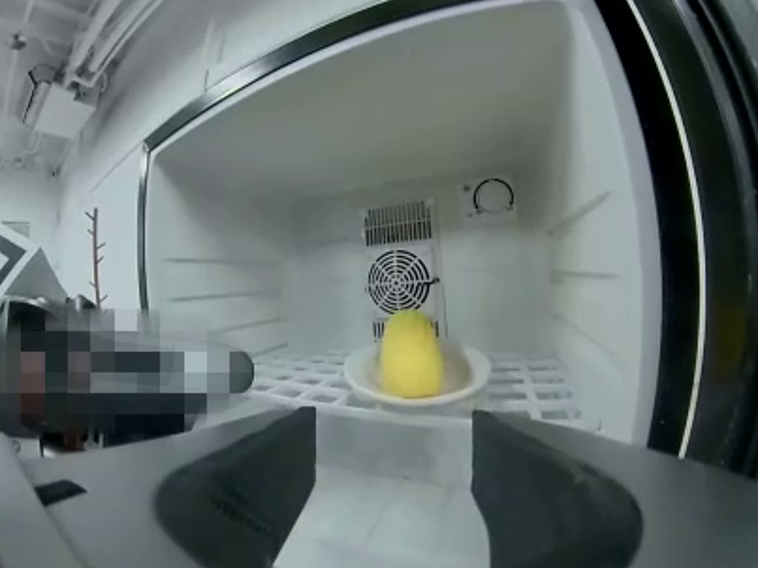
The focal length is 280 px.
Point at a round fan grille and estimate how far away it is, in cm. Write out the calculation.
Pixel: (399, 281)
Opposite edges: (366, 287), (429, 273)
Size in the image = sqrt((429 - 366)^2 + (287 - 273)^2) = 65 px
Actual size ≈ 8.5 cm
Distance from the camera = focal length * actual size / size in the image = 280 * 8.5 / 65 = 36.6 cm
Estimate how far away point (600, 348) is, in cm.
14.5
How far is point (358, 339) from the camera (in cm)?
38.0
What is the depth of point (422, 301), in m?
0.349
